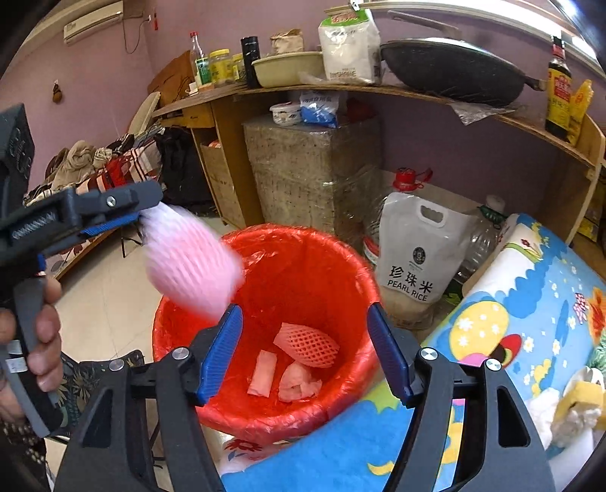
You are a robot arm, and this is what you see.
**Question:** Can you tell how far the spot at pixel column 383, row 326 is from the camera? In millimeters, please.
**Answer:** approx. 93 millimeters

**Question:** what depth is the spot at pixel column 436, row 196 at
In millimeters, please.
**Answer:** approx. 632 millimeters

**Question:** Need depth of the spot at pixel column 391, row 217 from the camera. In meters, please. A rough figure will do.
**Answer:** approx. 0.59 meters

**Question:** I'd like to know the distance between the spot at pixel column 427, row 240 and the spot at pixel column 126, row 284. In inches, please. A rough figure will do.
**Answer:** approx. 55 inches

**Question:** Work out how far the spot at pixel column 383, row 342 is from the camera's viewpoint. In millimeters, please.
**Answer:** approx. 88 millimeters

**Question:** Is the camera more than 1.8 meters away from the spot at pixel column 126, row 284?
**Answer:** nope

